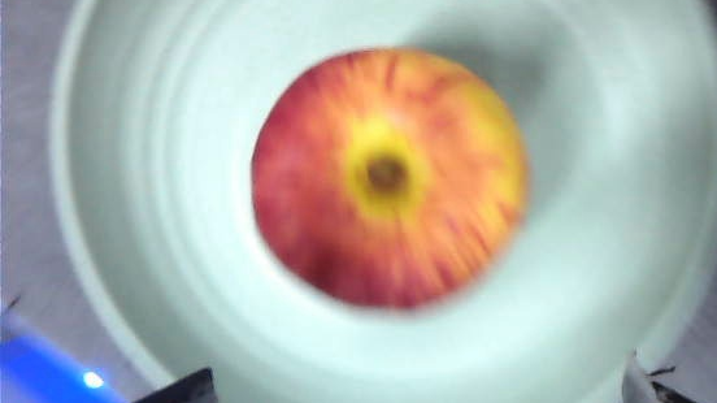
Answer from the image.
tool tip to the apple, in tool frame
Roughly is fine. Left 1 cm / up 5 cm / forward 2 cm.
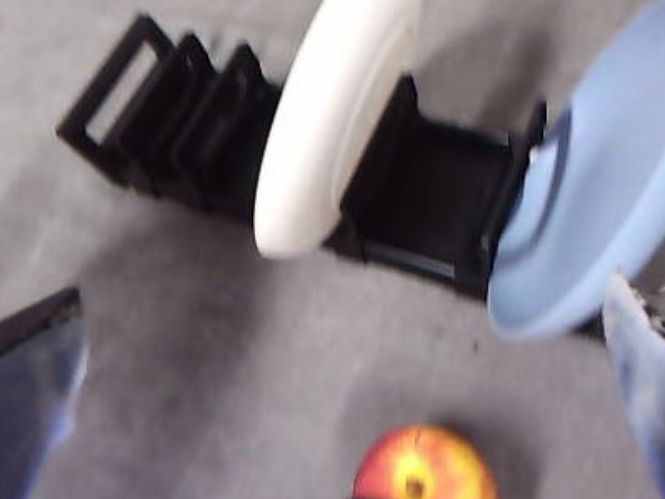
tool tip to the apple, in tool frame
Roughly is fine. Right 3 cm / down 20 cm / forward 18 cm.
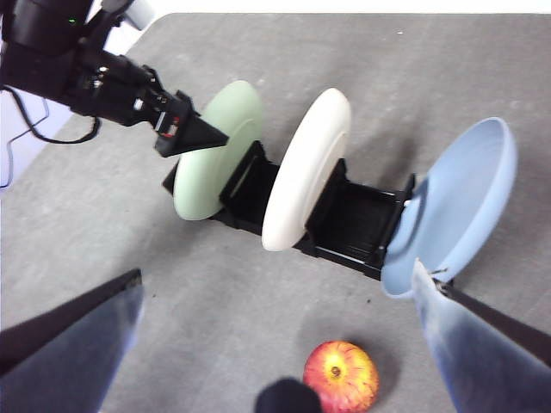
tool tip to the apple, in tool frame
Roughly is fine. Right 6 cm / down 21 cm / forward 17 cm.
